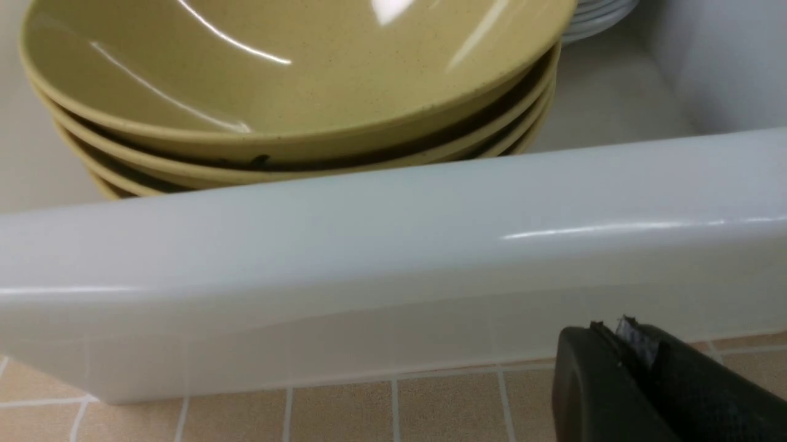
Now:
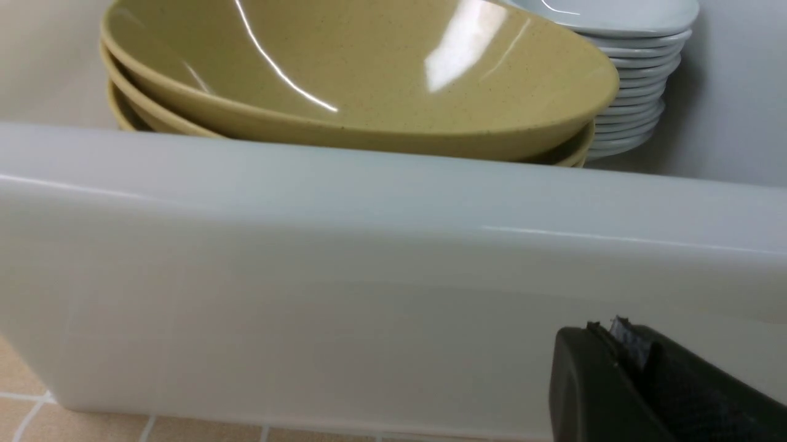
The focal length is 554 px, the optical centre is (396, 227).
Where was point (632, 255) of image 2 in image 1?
[571, 248]
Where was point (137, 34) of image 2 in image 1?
[66, 40]
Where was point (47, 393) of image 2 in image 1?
[87, 394]
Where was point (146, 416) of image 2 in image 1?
[180, 399]
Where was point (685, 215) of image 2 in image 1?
[623, 194]
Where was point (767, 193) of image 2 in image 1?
[713, 146]
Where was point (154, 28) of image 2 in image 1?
[83, 25]
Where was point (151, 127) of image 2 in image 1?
[103, 150]
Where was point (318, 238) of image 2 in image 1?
[264, 290]
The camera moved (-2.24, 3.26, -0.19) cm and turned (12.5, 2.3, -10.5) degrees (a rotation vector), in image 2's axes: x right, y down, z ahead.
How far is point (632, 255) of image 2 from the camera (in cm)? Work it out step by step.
In image 1: (571, 248)
Lens distortion: small
With the camera's turn undone = (571, 248) rotated by (-12.5, -2.3, 10.5) degrees = (535, 401)
Disparity in y = 401 - 255 = 146 px
Pixels from centre = 401 - 227 = 174 px
Depth = (focal length · move down - pixels from centre · move ahead) / disparity = (554 · 3.26 - 174 · (-0.19)) / 146 = (1806.04 - (-33.06)) / 146 = 1839.1 / 146 = 12.6 cm
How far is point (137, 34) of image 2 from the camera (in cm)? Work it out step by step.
In image 1: (66, 40)
Lens distortion: small
With the camera's turn undone = (66, 40) rotated by (-12.5, -2.3, 10.5) degrees = (84, 108)
Disparity in y = 108 - 34 = 74 px
Pixels from centre = 108 - 227 = -119 px
Depth = (focal length · move down - pixels from centre · move ahead) / disparity = (554 · 3.26 - (-119) · (-0.19)) / 74 = (1806.04 - 22.61) / 74 = 1783.43 / 74 = 24.1 cm
